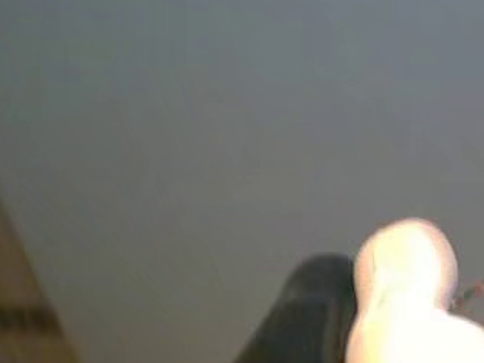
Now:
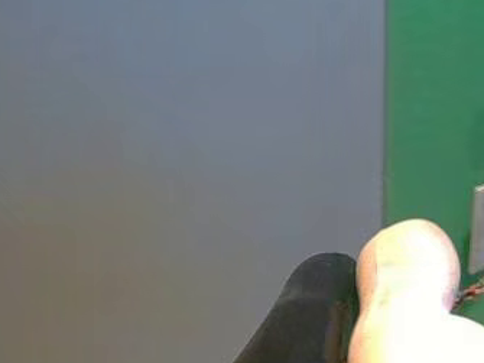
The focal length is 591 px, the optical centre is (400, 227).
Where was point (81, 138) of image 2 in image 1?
out of view
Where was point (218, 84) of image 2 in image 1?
out of view
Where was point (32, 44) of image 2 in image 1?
out of view
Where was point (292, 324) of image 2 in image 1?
on the gripper
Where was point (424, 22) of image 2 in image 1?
out of view
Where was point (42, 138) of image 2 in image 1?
out of view
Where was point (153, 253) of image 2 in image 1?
out of view
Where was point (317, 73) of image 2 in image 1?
out of view
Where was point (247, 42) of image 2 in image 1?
out of view
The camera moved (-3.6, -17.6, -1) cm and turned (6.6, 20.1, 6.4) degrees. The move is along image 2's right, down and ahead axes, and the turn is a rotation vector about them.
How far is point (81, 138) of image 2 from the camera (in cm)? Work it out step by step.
Match in image 1: out of view, so can't triangulate
Estimated depth ≈ 40.5 cm
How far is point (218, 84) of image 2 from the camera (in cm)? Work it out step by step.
Match in image 1: out of view, so can't triangulate
Estimated depth ≈ 41.2 cm
